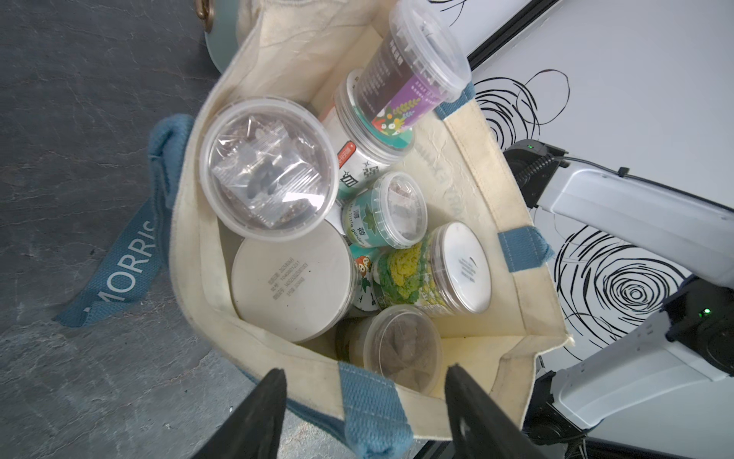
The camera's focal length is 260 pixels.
(1) Which of the purple-labelled cup at (413, 72) and the white-lidded jar at (465, 266) is at the greater distance from the camera? Reply in plain English.
Solution: It's the white-lidded jar.
(2) From the camera's point of view, is pixel (582, 409) more than 59 centimeters away? Yes or no?
Solution: No
(3) what depth is pixel (181, 380) at
Reply in plain English.
Solution: It's roughly 23.5 centimeters from the lens.
